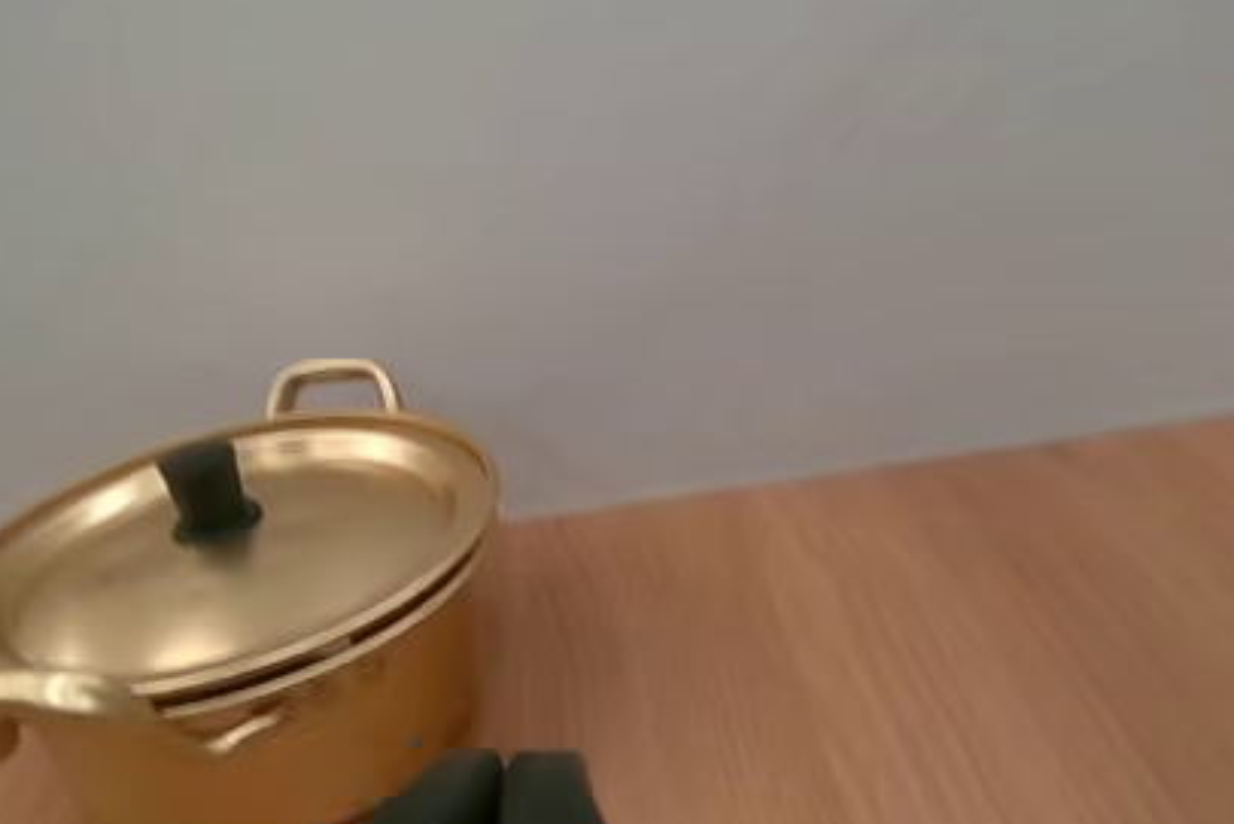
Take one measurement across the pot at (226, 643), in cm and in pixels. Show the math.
True size ≈ 13.9 cm
Edge pixels: (46, 747), (497, 500)
Size in pixels = √((497 − 46)² + (747 − 500)²) = 514 px
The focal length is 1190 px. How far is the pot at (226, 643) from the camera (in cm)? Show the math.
Distance from the camera = focal length × true size / size in pixels = 1190 × 13.9 / 514 = 32.2 cm
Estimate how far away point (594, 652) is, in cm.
41.3
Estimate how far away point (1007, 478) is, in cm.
48.6
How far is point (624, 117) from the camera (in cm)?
43.8
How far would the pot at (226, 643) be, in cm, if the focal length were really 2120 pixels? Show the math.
Distance from the camera = focal length × true size / size in pixels = 2120 × 13.9 / 514 = 57.3 cm
